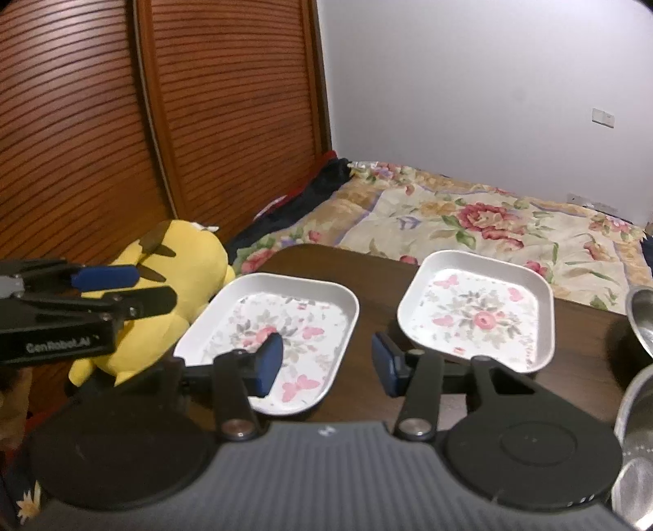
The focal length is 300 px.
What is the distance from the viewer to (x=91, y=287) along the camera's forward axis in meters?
0.157

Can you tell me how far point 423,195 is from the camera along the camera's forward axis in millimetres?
1097

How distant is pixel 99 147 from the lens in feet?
1.551

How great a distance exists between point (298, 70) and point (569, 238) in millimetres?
1136

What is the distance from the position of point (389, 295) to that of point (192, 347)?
193 mm

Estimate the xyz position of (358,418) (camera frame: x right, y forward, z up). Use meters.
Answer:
(0.020, 0.191, -0.103)

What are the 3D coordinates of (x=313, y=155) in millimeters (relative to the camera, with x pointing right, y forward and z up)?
(-65, 1153, 457)

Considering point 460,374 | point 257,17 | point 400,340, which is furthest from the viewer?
point 257,17

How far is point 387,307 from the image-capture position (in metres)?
0.280

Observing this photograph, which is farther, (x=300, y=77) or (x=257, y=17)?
(x=300, y=77)

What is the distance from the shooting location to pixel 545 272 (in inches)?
27.09

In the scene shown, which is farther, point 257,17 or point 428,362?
point 257,17

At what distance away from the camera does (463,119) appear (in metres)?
1.550

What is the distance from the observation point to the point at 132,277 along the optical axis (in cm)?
18.7

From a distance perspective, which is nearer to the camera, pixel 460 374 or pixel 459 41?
pixel 460 374

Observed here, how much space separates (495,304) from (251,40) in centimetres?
94.5

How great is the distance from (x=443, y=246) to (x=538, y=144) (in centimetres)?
129.3

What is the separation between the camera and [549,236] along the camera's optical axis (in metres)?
0.811

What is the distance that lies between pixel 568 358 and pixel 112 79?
2.913ft

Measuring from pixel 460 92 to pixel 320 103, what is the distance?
1007 mm

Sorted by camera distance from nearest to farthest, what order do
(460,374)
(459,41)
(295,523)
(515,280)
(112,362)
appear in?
(295,523), (460,374), (515,280), (112,362), (459,41)

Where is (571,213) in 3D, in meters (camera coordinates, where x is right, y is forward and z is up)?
(0.986, 0.912, 0.230)

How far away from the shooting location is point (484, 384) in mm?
69
